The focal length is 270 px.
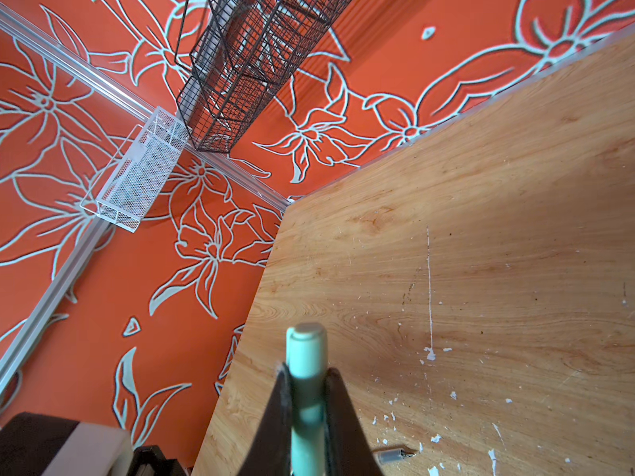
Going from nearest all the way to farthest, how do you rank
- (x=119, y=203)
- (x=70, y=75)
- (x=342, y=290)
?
1. (x=342, y=290)
2. (x=119, y=203)
3. (x=70, y=75)

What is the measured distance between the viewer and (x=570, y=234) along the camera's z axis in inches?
10.73

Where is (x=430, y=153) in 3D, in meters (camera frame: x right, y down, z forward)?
(0.200, -0.140, 0.476)

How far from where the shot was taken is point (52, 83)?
615mm

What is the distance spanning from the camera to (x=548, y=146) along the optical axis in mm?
324

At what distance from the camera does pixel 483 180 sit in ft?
1.225

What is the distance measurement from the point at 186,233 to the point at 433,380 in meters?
0.687

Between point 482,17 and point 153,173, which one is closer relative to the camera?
point 482,17

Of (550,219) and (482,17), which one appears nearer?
(550,219)

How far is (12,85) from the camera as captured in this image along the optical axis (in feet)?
1.874

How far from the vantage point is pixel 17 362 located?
50.3 cm

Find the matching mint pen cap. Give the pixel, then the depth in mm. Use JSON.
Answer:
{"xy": [306, 350], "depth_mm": 86}

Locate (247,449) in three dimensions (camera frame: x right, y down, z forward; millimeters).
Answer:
(-134, 376, 512)

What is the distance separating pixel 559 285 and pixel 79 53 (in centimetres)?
99.8

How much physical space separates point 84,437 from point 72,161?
2.467 ft

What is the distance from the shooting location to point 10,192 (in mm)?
545

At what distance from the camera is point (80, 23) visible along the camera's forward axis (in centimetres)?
54.7

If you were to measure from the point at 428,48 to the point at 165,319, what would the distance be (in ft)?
2.580
